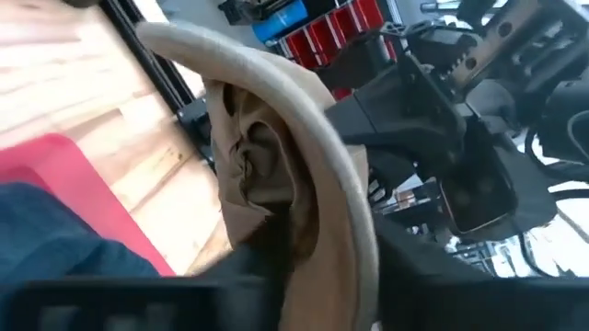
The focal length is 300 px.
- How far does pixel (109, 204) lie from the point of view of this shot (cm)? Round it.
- 35cm
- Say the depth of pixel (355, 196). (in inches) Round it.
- 3in
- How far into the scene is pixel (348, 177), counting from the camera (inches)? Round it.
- 3in
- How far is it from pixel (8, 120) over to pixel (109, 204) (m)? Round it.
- 0.15m
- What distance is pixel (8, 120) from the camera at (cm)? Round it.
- 35cm
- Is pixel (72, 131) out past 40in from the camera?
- no
